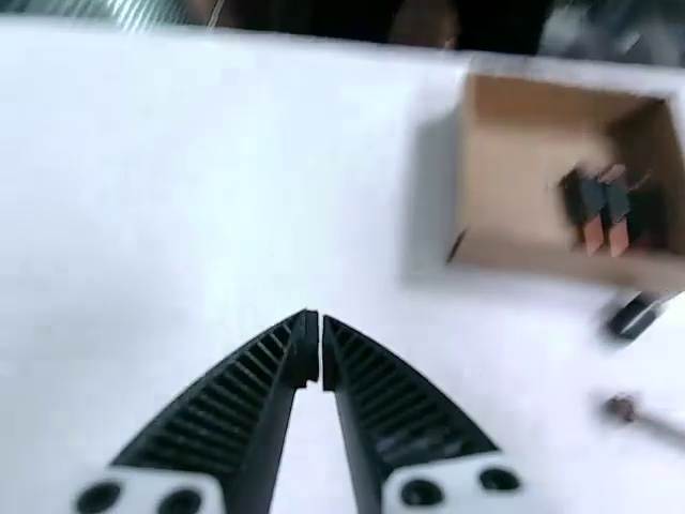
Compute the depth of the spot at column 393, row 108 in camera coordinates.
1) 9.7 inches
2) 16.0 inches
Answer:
2
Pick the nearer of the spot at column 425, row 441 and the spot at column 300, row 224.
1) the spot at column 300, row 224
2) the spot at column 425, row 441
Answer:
2
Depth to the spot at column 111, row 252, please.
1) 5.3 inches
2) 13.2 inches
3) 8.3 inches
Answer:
2
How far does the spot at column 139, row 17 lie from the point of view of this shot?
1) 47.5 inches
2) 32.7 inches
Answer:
2
